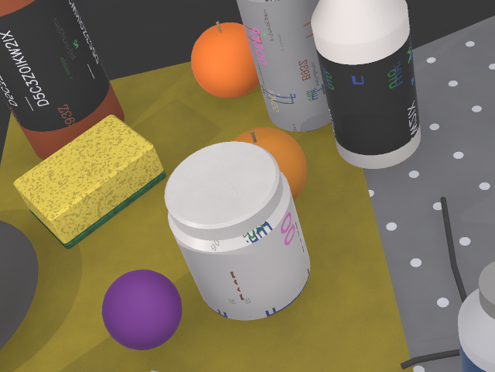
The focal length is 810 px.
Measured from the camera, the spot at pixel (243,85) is 27 inches away.
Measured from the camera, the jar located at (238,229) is 19 inches away.
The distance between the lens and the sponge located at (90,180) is 25 inches.
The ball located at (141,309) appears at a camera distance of 20 inches.
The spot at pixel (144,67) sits 79 inches from the camera.
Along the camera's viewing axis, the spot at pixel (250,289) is 20 inches out.
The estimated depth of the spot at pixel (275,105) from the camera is 26 inches.
